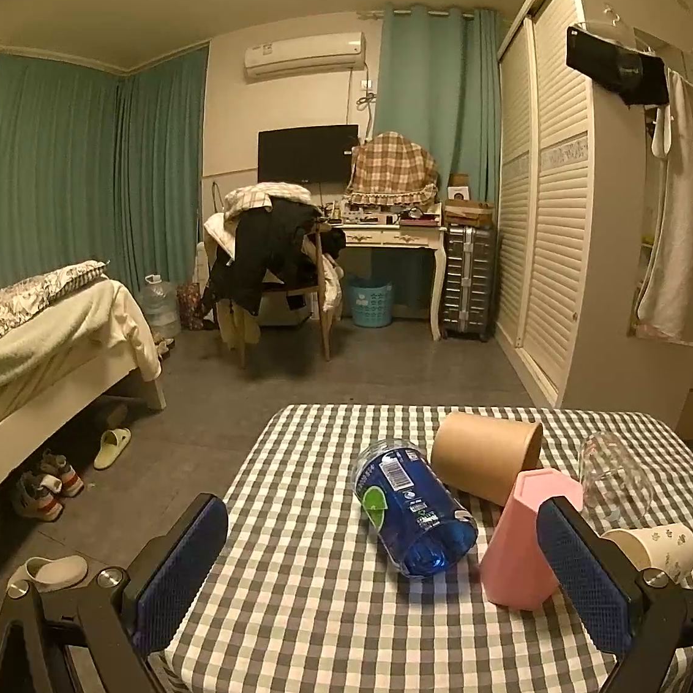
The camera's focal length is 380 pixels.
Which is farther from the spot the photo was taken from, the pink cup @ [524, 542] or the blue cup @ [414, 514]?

the blue cup

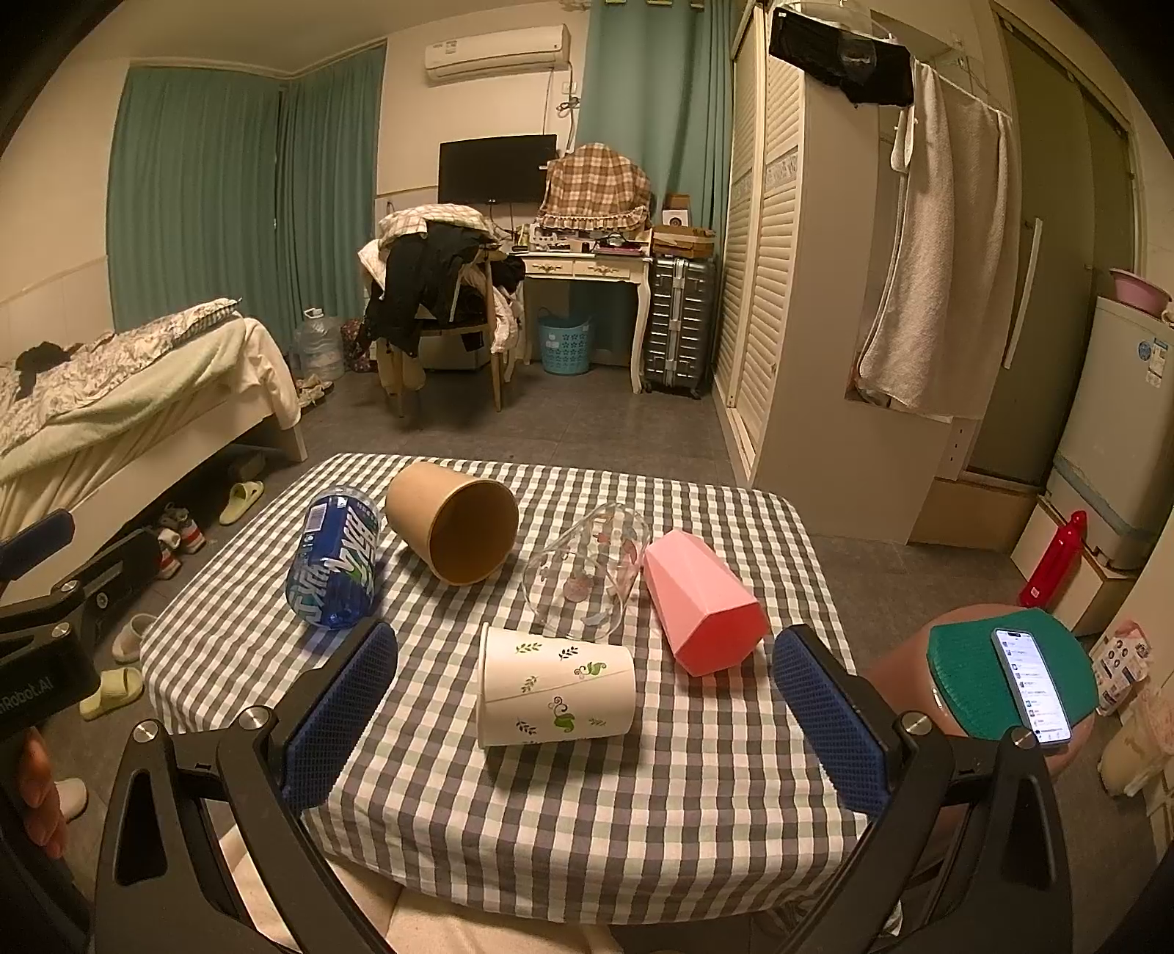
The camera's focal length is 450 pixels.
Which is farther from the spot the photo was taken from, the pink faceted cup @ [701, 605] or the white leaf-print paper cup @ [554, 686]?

the pink faceted cup

